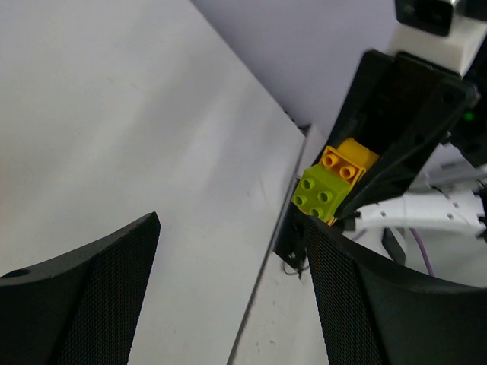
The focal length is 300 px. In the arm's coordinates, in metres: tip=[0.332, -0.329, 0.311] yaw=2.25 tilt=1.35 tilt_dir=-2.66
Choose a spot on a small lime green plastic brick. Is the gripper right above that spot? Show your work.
Small lime green plastic brick: at (320, 192)
Going straight down, the gripper lands at: (79, 268)
Offset right in the picture ≈ 0.079 m
Offset up in the picture ≈ 0.035 m
Picture right, in the arm's axes = (cos(yaw), sin(yaw)) = (cos(2.25), sin(2.25)) = (-0.628, 0.778)
Picture up, in the arm's axes = (-sin(yaw), cos(yaw)) = (-0.778, -0.628)
Move = offset right · picture right + offset up · picture up = 0.079 · (-0.628, 0.778) + 0.035 · (-0.778, -0.628) = (-0.077, 0.039) m
Target = tip + move = (0.332, -0.329) + (-0.077, 0.039) = (0.255, -0.290) m
Distance to move = √((-0.077)² + 0.039²) = 0.086 m
Lined up (within 0.02 m)? 0.086 ≥ 0.02, so no
